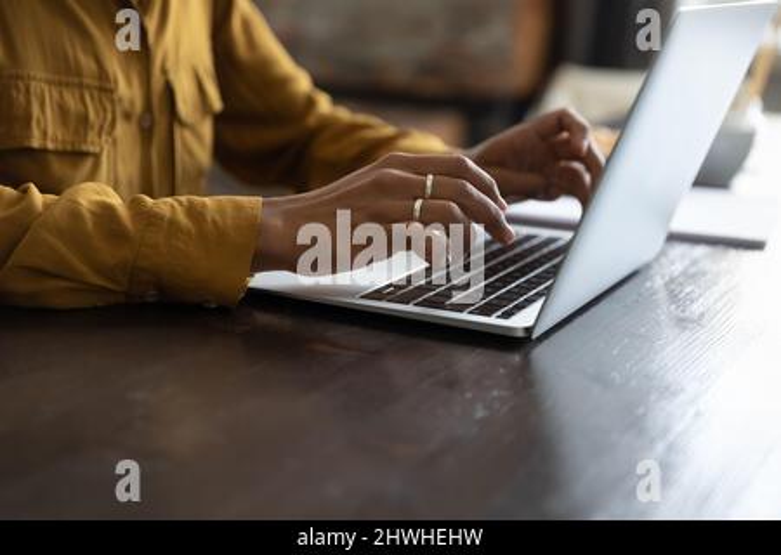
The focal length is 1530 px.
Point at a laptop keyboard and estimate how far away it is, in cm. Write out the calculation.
Pixel: (497, 283)
Opposite edges: (363, 299), (561, 261)
Span in the image = sqrt((561 - 363)**2 + (299 - 261)**2) = 202 px
Real span ~ 15.5 cm
Distance from the camera = focal length * real span / span in the image = 1530 * 15.5 / 202 = 117.4 cm
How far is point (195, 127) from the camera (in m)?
1.498
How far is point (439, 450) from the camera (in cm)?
91.7
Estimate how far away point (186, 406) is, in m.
0.969
